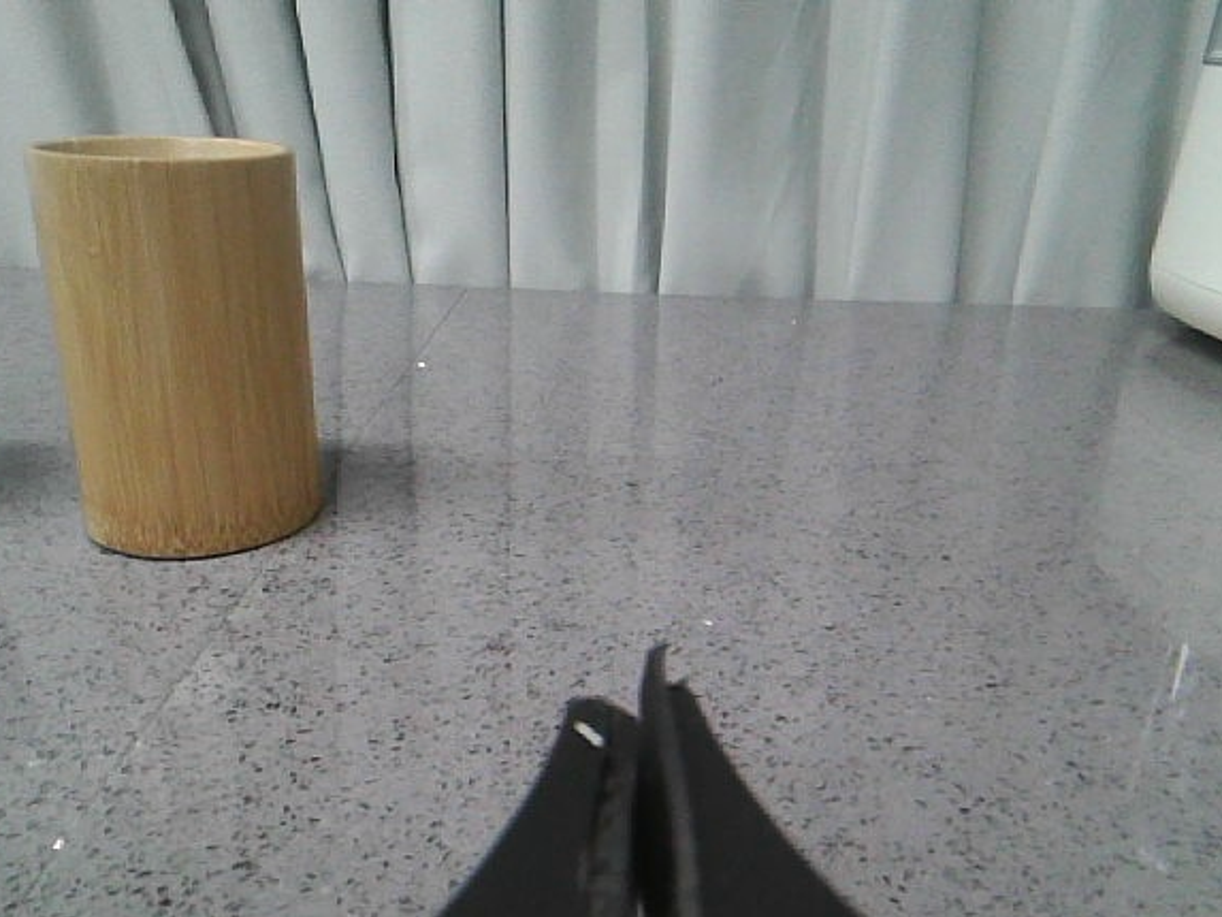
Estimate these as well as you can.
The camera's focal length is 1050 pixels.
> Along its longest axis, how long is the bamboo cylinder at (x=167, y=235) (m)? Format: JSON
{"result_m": 0.150}
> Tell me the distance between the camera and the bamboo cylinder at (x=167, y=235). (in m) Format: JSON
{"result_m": 0.317}
